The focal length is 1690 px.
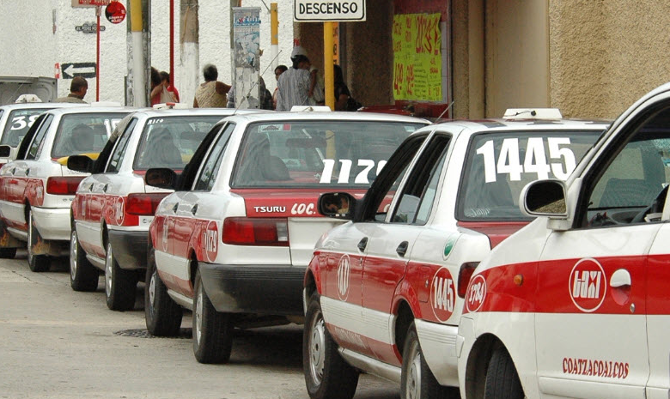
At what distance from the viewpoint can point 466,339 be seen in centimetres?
727

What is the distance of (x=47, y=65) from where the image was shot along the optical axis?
4293cm

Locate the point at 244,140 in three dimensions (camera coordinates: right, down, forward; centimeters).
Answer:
(-62, -40, 1147)

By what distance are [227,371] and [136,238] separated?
2964 millimetres

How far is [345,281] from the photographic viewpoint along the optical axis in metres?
9.16

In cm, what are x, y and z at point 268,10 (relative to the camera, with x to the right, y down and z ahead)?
(-155, -440, 3940)

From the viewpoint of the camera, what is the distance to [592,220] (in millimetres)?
6684

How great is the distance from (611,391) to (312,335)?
397 centimetres

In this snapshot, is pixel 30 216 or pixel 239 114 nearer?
pixel 239 114

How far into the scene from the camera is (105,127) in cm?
1793

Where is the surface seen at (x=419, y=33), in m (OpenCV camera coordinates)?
(1.09, -2.15, 21.98)

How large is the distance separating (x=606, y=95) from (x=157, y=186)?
20.6 ft

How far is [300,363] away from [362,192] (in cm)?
147

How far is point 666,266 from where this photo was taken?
228 inches

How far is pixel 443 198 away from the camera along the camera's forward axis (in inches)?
322

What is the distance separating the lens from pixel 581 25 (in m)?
17.5

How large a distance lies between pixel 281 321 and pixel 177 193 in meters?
1.60

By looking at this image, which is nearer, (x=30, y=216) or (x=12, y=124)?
(x=30, y=216)

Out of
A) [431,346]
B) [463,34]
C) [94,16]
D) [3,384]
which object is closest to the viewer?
[431,346]

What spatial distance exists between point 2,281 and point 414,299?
380 inches

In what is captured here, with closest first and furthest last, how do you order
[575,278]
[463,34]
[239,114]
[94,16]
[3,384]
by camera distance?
[575,278], [3,384], [239,114], [463,34], [94,16]

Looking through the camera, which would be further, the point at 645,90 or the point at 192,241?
the point at 645,90

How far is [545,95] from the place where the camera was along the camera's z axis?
59.3 ft
